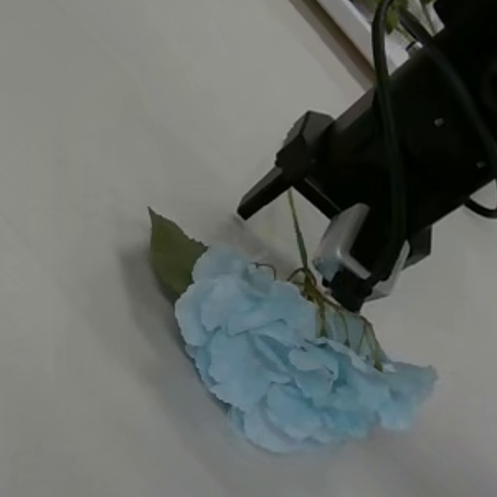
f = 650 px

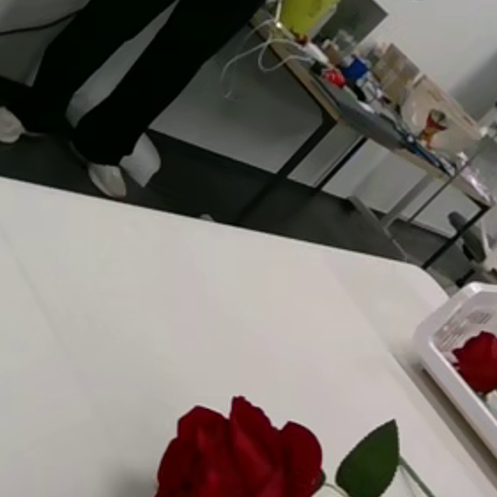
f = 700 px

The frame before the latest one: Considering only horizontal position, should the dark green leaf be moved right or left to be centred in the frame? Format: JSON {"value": "right"}
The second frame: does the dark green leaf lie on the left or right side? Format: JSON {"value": "right"}
